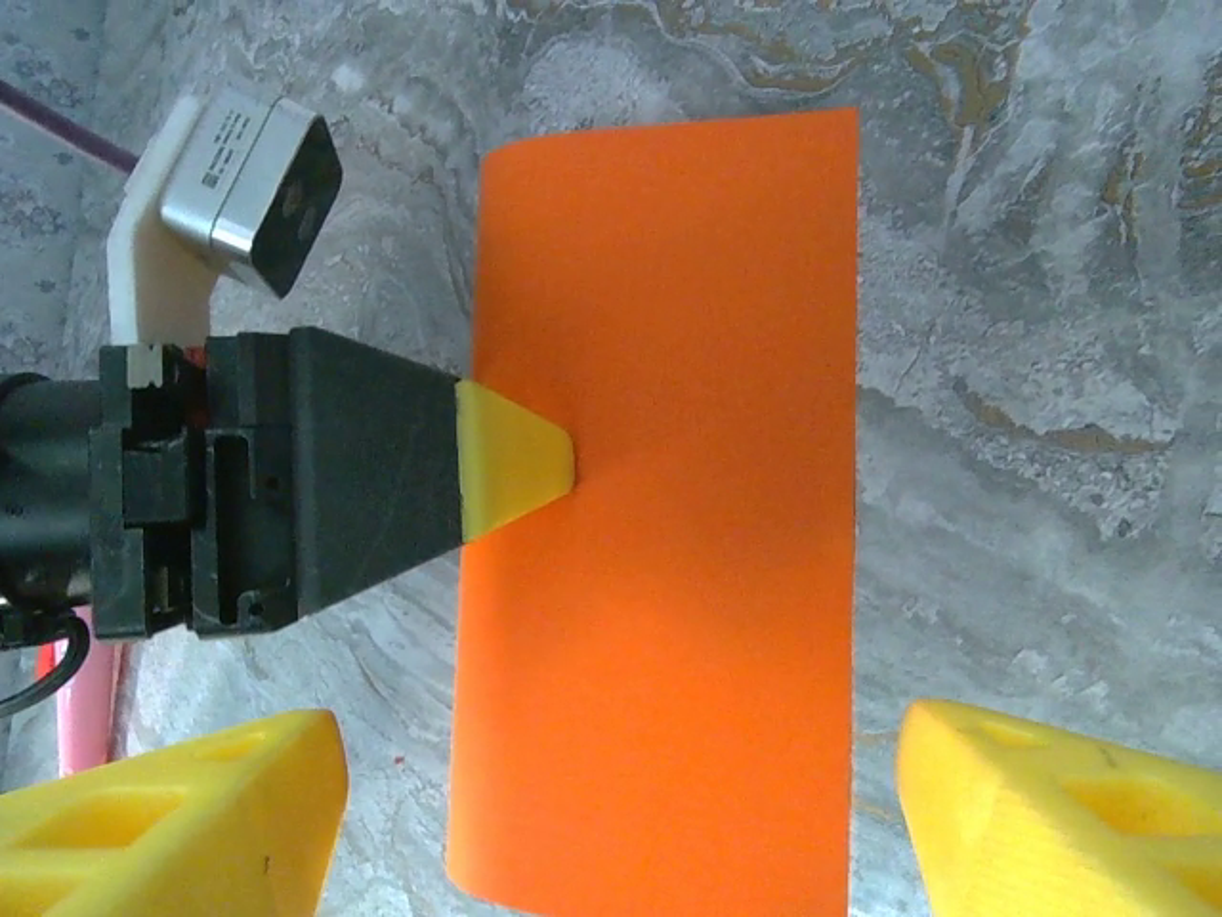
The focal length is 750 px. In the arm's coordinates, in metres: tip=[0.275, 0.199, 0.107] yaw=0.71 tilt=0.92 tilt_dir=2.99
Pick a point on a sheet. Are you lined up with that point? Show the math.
Sheet: at (669, 478)
Where the gripper would land if lowered vertically: (897, 684)
Error right in the picture ≈ -0.044 m
Error up in the picture ≈ 0.048 m
Picture right, in the arm's axes = (cos(yaw), sin(yaw)) = (cos(0.71), sin(0.71)) = (0.758, 0.652)
Picture up, in the arm's axes = (-sin(yaw), cos(yaw)) = (-0.652, 0.758)
Move = error right * picture right + error up * picture up = -0.044 * (0.758, 0.652) + 0.048 * (-0.652, 0.758) = (-0.065, 0.008) m
Target = tip + move = (0.275, 0.199) + (-0.065, 0.008) = (0.210, 0.207) m
Length of the move = sqrt((-0.065)^2 + 0.008^2) = 0.065 m
Lined up (within 0.02 m)? 0.065 >= 0.02, so no
